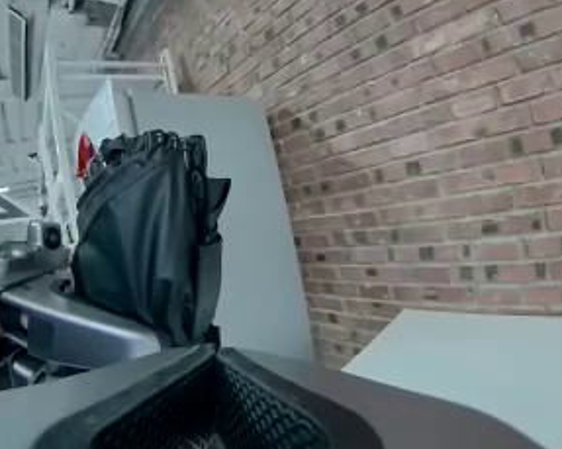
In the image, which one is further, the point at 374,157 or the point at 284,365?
the point at 374,157

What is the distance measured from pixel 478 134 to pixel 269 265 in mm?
689

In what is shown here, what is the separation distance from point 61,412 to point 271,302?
924 millimetres

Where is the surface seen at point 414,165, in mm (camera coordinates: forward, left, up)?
(781, -362, 151)

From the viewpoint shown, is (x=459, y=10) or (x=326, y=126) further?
(x=326, y=126)

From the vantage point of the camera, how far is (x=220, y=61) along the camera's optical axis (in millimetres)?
1173

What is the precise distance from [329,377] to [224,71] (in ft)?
4.328

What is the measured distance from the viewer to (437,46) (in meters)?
0.650

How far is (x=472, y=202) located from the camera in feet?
2.301

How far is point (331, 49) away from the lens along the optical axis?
83.7cm

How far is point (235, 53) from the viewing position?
1.101 meters

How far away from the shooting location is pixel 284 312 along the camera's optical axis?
3.305 feet

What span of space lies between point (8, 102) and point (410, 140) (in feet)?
12.705

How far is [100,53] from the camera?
1802 mm

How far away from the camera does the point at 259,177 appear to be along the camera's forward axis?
94.9 cm

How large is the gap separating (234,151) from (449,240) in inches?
25.63

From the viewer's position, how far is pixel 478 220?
2.305 ft

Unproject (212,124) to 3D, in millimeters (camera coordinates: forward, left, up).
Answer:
(816, 195, 293)

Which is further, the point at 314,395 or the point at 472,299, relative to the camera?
the point at 472,299

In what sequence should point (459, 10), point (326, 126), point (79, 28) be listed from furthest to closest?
point (79, 28) > point (326, 126) > point (459, 10)

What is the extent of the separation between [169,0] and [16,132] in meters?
3.376

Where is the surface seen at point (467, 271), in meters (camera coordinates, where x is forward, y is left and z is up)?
(0.746, -0.490, -0.127)

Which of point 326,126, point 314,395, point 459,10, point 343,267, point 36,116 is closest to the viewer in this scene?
point 314,395
